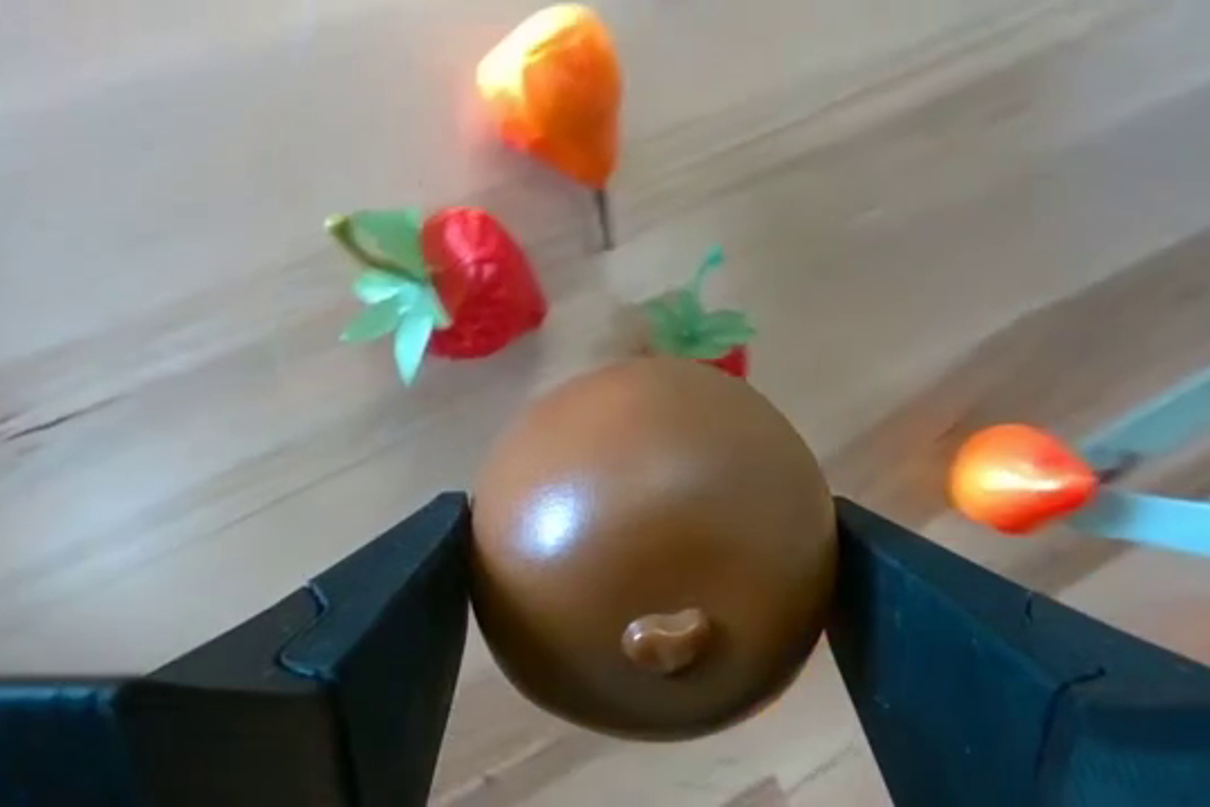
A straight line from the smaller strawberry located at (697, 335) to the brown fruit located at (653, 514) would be 4 in long.
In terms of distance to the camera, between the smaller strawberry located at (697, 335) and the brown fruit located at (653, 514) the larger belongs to the smaller strawberry.
